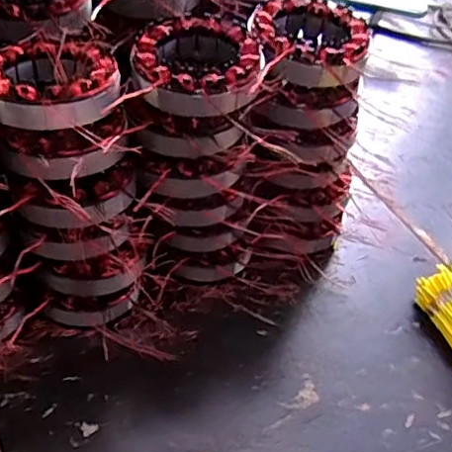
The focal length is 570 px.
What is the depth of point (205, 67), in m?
0.374
